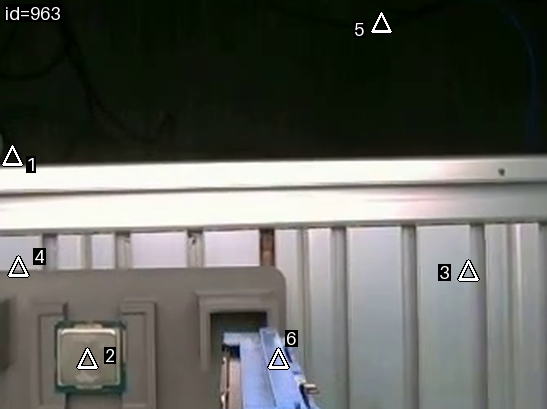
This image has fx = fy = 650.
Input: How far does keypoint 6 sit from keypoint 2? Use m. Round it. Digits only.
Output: 0.17
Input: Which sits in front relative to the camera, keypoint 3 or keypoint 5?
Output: keypoint 3
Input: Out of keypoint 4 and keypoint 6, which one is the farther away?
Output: keypoint 4
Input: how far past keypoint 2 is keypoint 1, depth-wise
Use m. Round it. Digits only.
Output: 0.83
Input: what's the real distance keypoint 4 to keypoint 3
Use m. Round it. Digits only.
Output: 0.25
